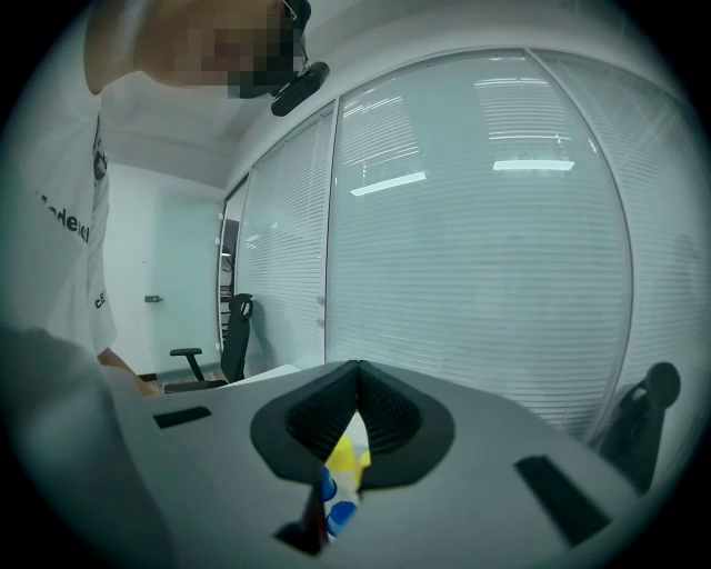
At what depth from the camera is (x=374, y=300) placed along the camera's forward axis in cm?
57.5

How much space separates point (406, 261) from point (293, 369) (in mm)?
696

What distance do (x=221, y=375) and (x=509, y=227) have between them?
9.402 feet

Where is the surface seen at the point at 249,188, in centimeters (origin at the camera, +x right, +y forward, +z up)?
(-96.9, 125.3, 85.3)

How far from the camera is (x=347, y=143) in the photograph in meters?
0.665

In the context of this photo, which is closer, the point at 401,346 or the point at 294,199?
the point at 401,346

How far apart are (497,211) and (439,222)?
17.3 cm

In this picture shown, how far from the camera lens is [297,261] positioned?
802mm

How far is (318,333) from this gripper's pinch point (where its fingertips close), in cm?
64.3

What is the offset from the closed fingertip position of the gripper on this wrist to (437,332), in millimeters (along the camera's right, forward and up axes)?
(249, 358, -98)

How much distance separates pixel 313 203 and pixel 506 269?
803 millimetres

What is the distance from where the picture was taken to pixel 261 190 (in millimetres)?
1098

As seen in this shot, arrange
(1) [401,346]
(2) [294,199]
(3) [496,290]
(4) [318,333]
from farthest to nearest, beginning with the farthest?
(2) [294,199], (4) [318,333], (1) [401,346], (3) [496,290]

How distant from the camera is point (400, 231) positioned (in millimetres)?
530

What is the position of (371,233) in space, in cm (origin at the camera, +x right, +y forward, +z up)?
(5.5, 58.8, 17.5)

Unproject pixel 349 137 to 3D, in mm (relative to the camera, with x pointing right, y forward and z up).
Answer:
(-34, 660, 700)

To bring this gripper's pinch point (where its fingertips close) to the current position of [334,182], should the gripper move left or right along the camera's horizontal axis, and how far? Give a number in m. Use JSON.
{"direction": "left", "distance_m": 0.090}

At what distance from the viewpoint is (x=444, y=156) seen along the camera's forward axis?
1.448 ft

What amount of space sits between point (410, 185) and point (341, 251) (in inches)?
13.86

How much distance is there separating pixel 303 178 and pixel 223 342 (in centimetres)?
214.3

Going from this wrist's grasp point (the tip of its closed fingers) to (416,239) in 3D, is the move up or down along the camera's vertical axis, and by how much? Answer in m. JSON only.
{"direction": "up", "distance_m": 0.188}

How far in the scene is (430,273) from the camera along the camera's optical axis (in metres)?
0.478

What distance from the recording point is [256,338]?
41.65 inches

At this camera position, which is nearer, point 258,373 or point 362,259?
point 362,259

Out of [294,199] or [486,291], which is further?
[294,199]

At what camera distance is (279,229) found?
913 millimetres

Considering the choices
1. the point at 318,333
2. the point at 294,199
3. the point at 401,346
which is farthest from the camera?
the point at 294,199
